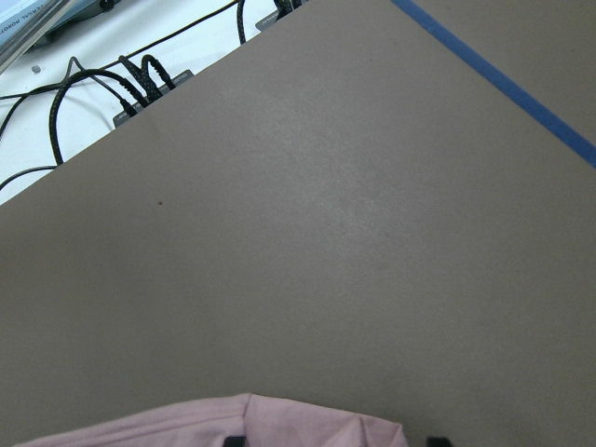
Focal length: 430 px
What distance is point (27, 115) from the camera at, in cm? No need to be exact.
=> 50 centimeters.
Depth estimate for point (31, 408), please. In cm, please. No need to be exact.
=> 25 centimeters.
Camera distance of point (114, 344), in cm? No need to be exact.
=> 25 centimeters.
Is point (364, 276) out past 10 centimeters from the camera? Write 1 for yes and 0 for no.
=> 1
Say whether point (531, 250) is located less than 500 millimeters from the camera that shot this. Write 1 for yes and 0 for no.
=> 1
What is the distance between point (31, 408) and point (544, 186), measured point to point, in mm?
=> 312 millimeters.
